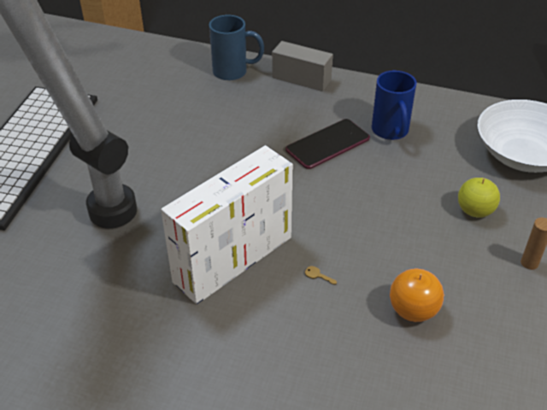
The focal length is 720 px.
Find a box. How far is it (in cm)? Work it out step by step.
Location: (228, 223)
Edge pixels: (169, 263), (291, 176)
Apparent size = sqrt((291 - 169)**2 + (263 - 176)**2) = 150 px
Real size ~ 21.5 cm
Depth = focal length * real size / apparent size = 720 * 21.5 / 150 = 103.2 cm
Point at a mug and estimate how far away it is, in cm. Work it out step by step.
Location: (231, 47)
Edge pixels: (234, 15), (239, 77)
Apparent size = sqrt((239 - 234)**2 + (77 - 15)**2) = 62 px
Real size ~ 12.0 cm
Depth = focal length * real size / apparent size = 720 * 12.0 / 62 = 139.4 cm
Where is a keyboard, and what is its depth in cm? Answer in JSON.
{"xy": [29, 149], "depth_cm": 126.7}
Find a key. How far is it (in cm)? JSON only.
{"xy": [315, 274], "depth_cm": 107.5}
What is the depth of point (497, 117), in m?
1.301
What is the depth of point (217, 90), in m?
1.417
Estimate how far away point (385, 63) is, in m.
2.797
